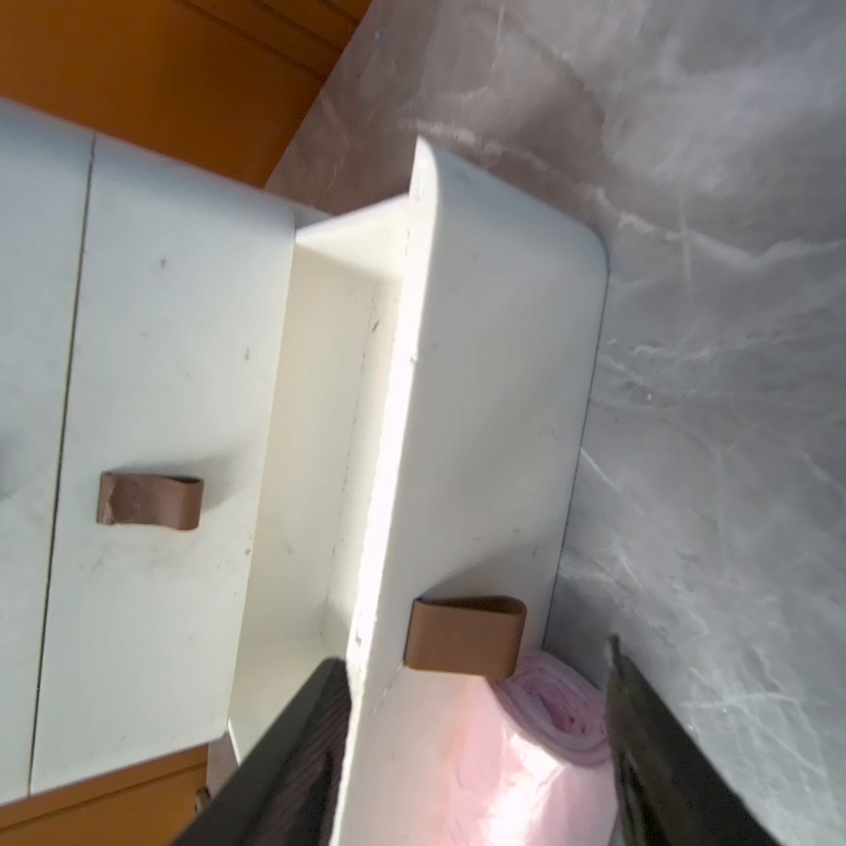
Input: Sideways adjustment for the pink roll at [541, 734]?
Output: 1.9 centimetres right
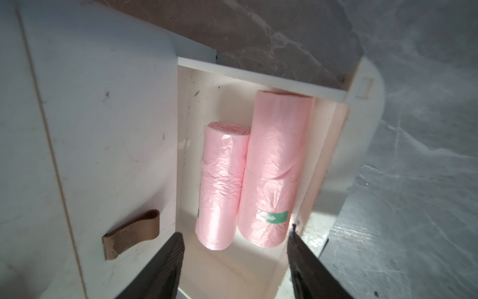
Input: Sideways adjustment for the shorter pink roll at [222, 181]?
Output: 1.3 centimetres left
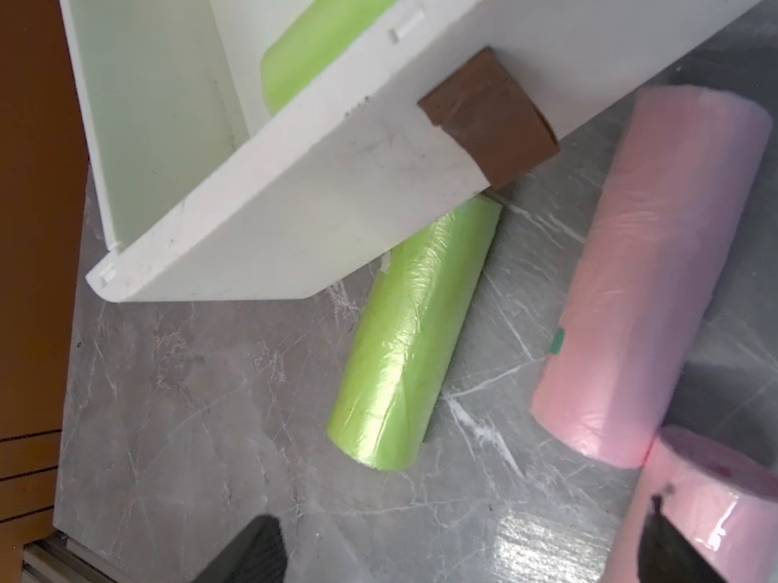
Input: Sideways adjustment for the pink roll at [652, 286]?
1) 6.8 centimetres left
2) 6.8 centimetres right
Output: 2) 6.8 centimetres right
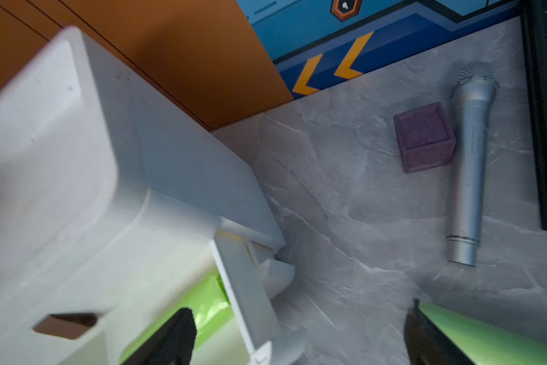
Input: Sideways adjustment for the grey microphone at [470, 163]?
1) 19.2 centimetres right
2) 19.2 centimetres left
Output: 1) 19.2 centimetres right
